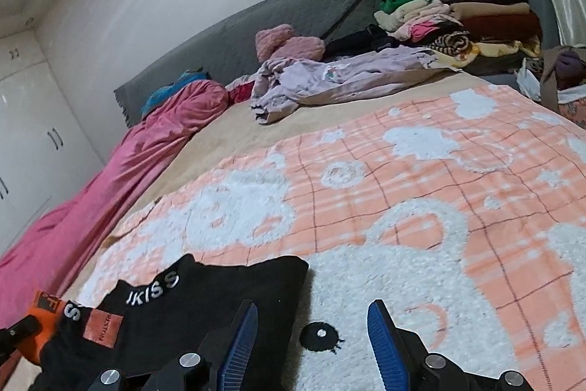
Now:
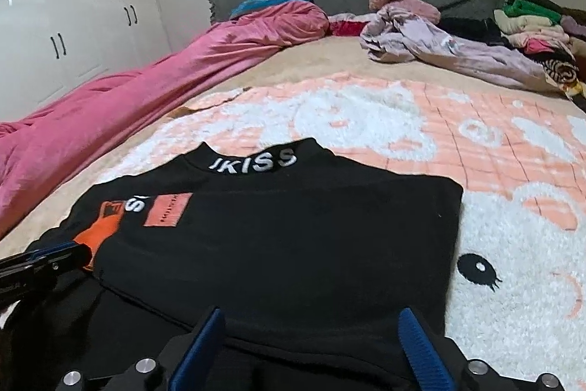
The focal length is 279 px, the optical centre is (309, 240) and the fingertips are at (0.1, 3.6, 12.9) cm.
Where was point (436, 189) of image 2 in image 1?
[278, 272]
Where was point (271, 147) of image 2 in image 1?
[162, 273]
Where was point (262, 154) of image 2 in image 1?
[154, 283]
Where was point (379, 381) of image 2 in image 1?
out of view
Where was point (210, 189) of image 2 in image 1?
[132, 318]
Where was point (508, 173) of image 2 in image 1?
[364, 211]
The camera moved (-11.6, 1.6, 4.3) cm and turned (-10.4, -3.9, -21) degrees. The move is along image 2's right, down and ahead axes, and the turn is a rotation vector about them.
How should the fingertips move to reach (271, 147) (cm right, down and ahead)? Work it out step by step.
Match in image 1: (162, 273)
Lens distortion: too large to triangulate
Estimated depth ≈ 26.1 cm
Right of the camera ≈ -3.7 cm
Down from the camera ≈ -9.1 cm
From the fingertips = (right, down, depth) − fingertips = (-3.7, -9.1, 26.1) − (0.1, 3.6, 12.9) = (-3.8, -12.7, 13.2) cm
Between the fingers? no
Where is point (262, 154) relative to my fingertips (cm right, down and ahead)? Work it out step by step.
Match in image 1: (154, 283)
Lens distortion: too large to triangulate
Estimated depth ≈ 26.3 cm
Right of the camera ≈ -4.7 cm
Down from the camera ≈ -8.4 cm
From the fingertips = (right, down, depth) − fingertips = (-4.7, -8.4, 26.3) − (0.1, 3.6, 12.9) = (-4.8, -12.0, 13.4) cm
Between the fingers? no
